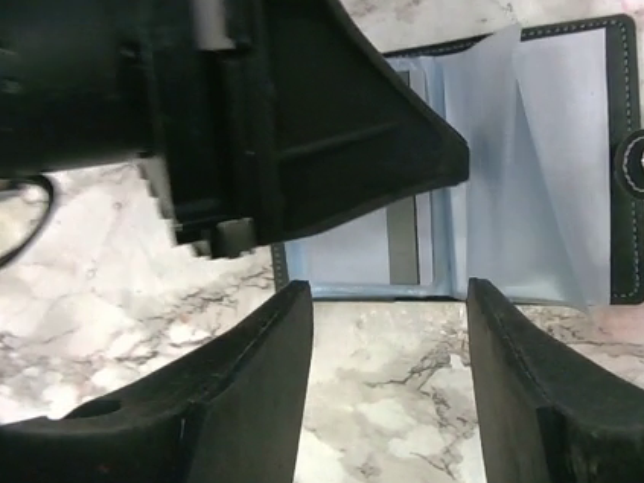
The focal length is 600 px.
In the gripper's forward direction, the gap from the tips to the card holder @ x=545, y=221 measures 6 centimetres.
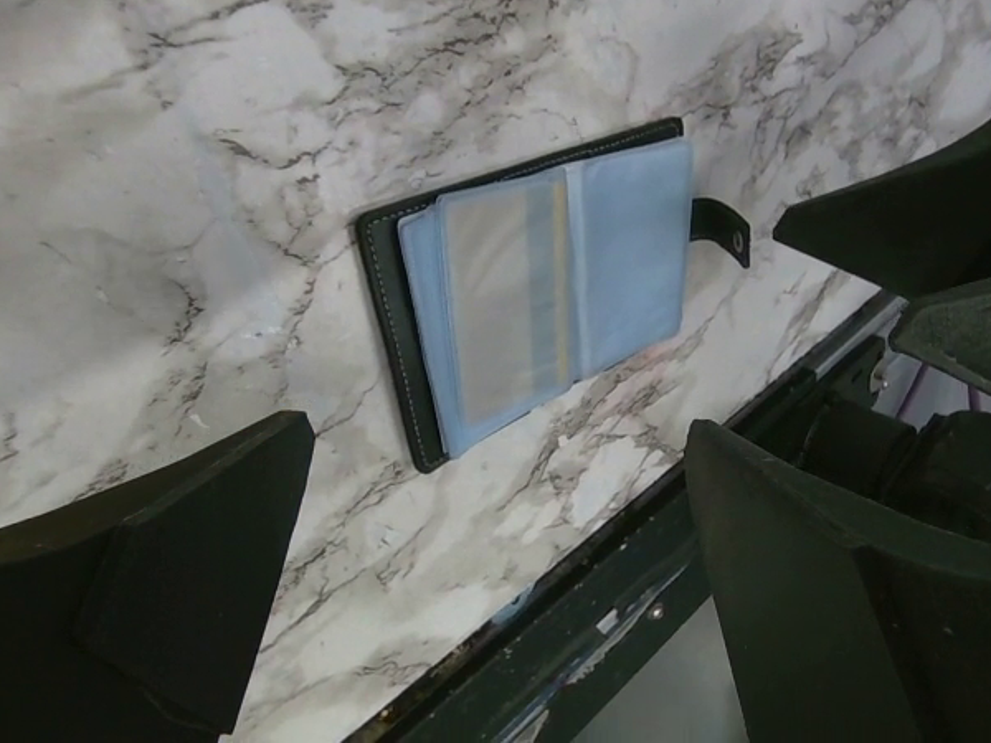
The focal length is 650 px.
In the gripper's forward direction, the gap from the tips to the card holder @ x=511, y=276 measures 10 centimetres.
